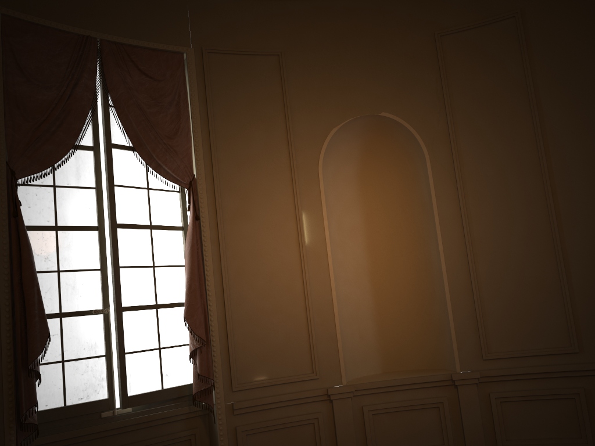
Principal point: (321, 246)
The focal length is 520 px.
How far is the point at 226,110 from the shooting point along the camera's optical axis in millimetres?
4289

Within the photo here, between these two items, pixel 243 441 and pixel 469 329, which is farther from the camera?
pixel 469 329

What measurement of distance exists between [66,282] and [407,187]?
2917 millimetres

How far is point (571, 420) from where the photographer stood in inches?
154

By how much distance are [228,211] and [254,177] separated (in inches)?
14.6

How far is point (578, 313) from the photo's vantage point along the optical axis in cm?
395

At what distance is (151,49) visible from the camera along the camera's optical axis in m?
4.14

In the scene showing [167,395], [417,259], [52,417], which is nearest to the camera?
[52,417]

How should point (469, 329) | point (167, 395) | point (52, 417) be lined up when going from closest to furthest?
point (52, 417), point (167, 395), point (469, 329)

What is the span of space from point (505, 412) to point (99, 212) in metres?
3.50

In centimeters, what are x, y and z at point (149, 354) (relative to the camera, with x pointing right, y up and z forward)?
(-129, -81, 386)

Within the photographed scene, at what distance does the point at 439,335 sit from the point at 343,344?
32.9 inches

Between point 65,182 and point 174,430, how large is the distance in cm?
202

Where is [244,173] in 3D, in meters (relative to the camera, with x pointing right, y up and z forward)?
(-0.64, 0.61, 4.25)

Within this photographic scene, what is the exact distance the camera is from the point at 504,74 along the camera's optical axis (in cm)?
429

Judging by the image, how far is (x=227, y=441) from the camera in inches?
153

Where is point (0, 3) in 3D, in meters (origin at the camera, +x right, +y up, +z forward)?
(-2.17, 1.65, 3.48)

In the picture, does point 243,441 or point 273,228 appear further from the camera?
point 273,228

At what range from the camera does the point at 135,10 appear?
4.10 metres

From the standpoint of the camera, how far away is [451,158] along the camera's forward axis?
436cm

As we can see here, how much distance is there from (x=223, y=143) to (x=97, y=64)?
42.7 inches

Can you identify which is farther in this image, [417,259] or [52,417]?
[417,259]

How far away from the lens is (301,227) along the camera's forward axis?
4283 mm
